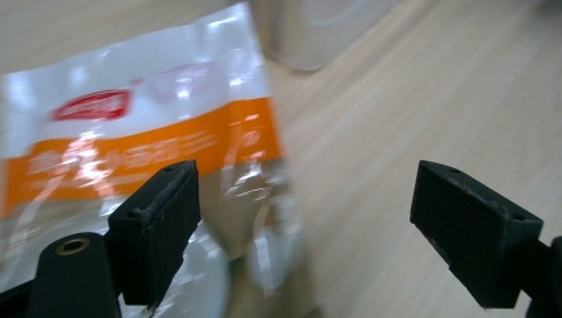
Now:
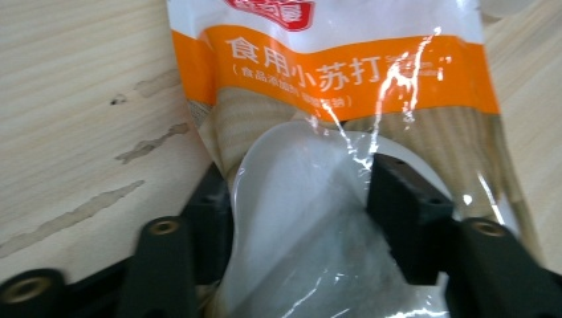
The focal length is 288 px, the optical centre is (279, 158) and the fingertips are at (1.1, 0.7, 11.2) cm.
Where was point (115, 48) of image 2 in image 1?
out of view
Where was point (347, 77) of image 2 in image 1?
[149, 157]
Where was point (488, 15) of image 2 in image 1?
[306, 70]
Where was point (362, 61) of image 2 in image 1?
[164, 143]
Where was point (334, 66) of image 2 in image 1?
[141, 148]
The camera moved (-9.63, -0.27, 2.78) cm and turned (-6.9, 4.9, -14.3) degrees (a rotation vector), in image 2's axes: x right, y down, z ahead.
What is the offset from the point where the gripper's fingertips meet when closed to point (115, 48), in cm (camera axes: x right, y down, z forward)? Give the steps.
In image 1: out of view, so can't triangulate
Depth by eye ~ 12.4 cm
Right of the camera = (x - centre x) * depth / focal length = (115 - 279) * 12.4 / 288 = -7.1 cm
Down from the camera = (y - centre y) * depth / focal length = (48 - 158) * 12.4 / 288 = -4.7 cm
From the fingertips = (right, down, depth) - fingertips = (-7.1, -4.7, 12.4) - (1.1, 0.7, 11.2) = (-8.2, -5.4, 1.2) cm
Would the fingertips close on that exact spot? no
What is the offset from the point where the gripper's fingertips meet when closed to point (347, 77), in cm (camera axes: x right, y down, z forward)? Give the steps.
In image 1: (149, 157)
Lens distortion: small
Without the rotation = (149, 157) rotated by (6.9, -4.9, 14.3) degrees = (125, 84)
Shift in x = 125 - 347 = -222 px
Pixels from centre = 125 - 279 = -154 px
Depth = (focal length * move right - pixels from centre * move ahead) / shift = (288 * (-9.63) - (-154) * 2.78) / (-222) = (-2773.44 - (-428.12)) / (-222) = -2345.32 / (-222) = 10.6 cm
Right of the camera = (x - centre x) * depth / focal length = (347 - 279) * 10.6 / 288 = 2.5 cm
Down from the camera = (y - centre y) * depth / focal length = (77 - 158) * 10.6 / 288 = -3.0 cm
From the fingertips = (right, down, depth) - fingertips = (2.5, -3.0, 10.6) - (1.1, 0.7, 11.2) = (1.4, -3.7, -0.6) cm
Would the fingertips close on that exact spot? no
